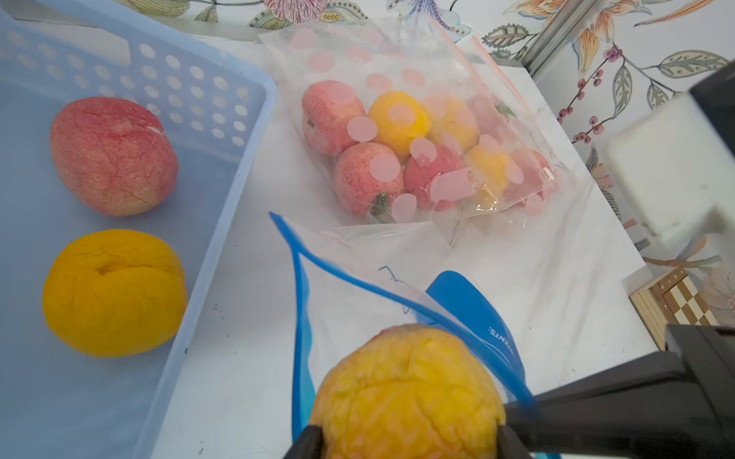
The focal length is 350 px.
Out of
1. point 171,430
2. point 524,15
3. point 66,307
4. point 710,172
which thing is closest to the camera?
point 710,172

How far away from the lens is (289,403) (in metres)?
0.242

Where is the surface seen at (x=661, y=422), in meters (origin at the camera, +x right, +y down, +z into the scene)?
(0.076, 0.047, 0.079)

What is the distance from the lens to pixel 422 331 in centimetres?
9.4

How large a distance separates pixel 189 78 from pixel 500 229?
0.326m

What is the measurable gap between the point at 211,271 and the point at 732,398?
204 millimetres

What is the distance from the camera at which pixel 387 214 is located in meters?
0.285

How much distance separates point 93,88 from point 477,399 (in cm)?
32.2

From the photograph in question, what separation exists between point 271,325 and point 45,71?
0.224 meters

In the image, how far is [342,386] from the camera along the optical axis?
3.41 inches

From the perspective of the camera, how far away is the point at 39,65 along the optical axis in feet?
0.879

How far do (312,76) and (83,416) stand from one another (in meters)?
0.280

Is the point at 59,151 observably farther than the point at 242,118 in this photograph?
No

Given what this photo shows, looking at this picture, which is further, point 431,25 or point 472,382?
point 431,25

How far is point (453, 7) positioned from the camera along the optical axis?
52.7 centimetres

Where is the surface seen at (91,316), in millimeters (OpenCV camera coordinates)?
(-133, 41, 183)

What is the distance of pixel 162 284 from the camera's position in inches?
7.96

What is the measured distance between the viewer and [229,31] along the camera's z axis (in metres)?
0.410

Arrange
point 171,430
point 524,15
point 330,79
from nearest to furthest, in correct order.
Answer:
point 171,430
point 330,79
point 524,15

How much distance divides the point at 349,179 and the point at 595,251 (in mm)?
375

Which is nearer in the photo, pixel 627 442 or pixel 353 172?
pixel 627 442

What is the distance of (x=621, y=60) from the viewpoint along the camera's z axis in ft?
1.783

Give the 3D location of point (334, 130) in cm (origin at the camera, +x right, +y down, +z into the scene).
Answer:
(-2.7, -7.9, 31.0)
